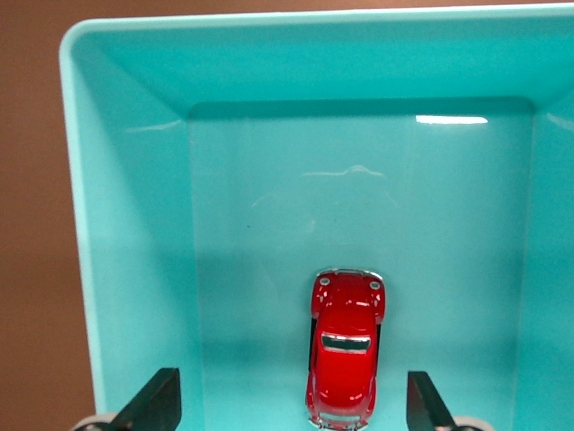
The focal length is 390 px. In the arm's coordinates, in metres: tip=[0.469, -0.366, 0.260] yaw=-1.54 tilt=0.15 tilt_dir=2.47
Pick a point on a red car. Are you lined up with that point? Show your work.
Red car: pixel (346, 348)
Where the gripper would land: (316, 303)
Error right in the picture: about 0.019 m
Error up in the picture: about -0.019 m
Picture right, in the arm's axes = (cos(yaw), sin(yaw)) = (cos(-1.54), sin(-1.54)) = (0.031, -1.000)
Picture up, in the arm's axes = (-sin(yaw), cos(yaw)) = (1.000, 0.031)
Move = error right * picture right + error up * picture up = 0.019 * (0.031, -1.000) + (-0.019) * (1.000, 0.031) = (-0.018, -0.020) m
New position = tip + move = (0.469, -0.366) + (-0.018, -0.020) = (0.451, -0.386) m
Length of the move = sqrt((-0.018)^2 + (-0.020)^2) = 0.027 m
Lined up (within 0.02 m)? 0.027 >= 0.02, so no
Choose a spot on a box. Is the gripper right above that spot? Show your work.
Box: pixel (136, 258)
Where the gripper would land: (316, 303)
Error right in the picture: about -0.094 m
Error up in the picture: about 0.038 m
Picture right, in the arm's axes = (cos(yaw), sin(yaw)) = (cos(-1.54), sin(-1.54)) = (0.031, -1.000)
Picture up, in the arm's axes = (-sin(yaw), cos(yaw)) = (1.000, 0.031)
Move = error right * picture right + error up * picture up = -0.094 * (0.031, -1.000) + 0.038 * (1.000, 0.031) = (0.035, 0.095) m
New position = tip + move = (0.469, -0.366) + (0.035, 0.095) = (0.504, -0.271) m
Length of the move = sqrt(0.035^2 + 0.095^2) = 0.101 m
Lined up (within 0.02 m)? 0.101 >= 0.02, so no
